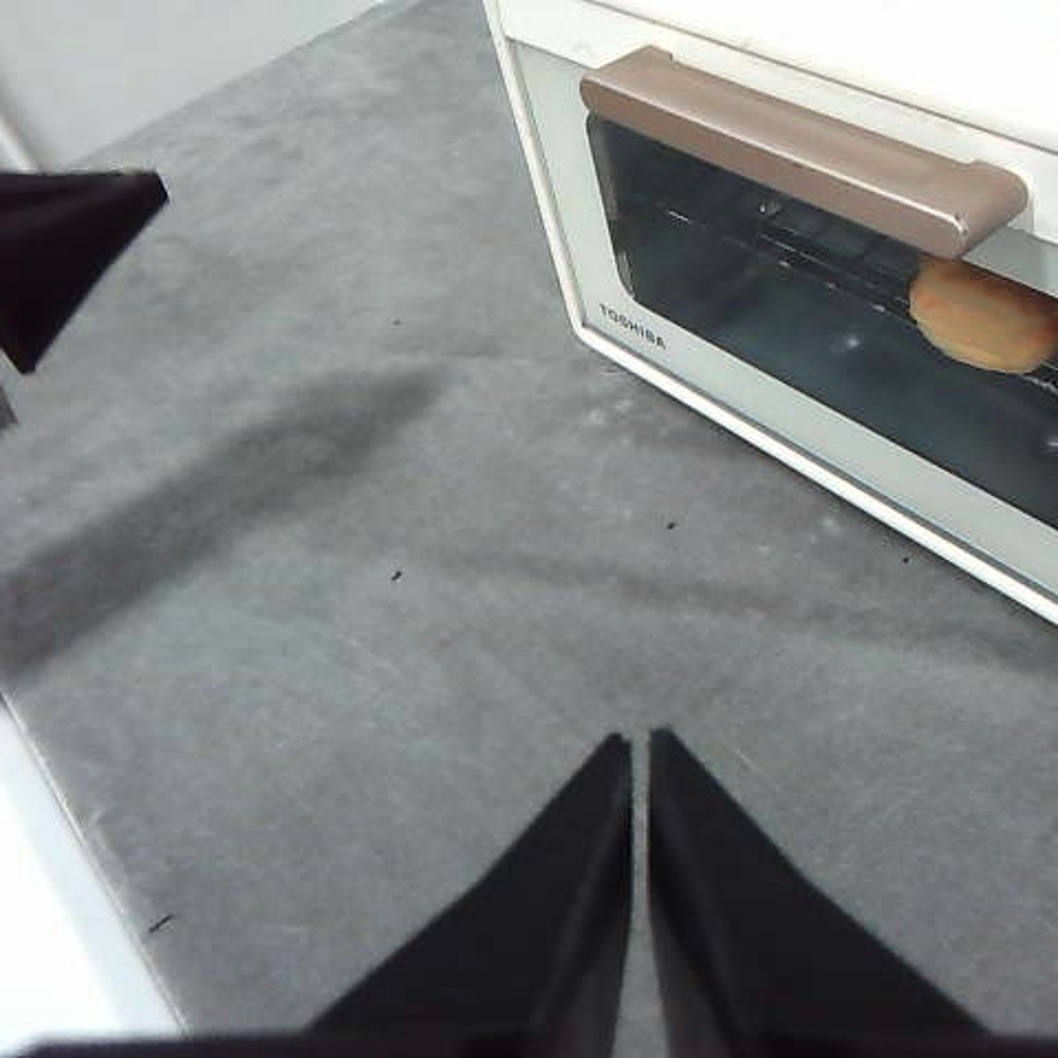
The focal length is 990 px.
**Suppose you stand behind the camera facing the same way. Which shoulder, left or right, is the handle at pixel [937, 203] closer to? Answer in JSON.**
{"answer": "right"}

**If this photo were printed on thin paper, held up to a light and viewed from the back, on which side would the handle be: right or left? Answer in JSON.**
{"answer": "left"}

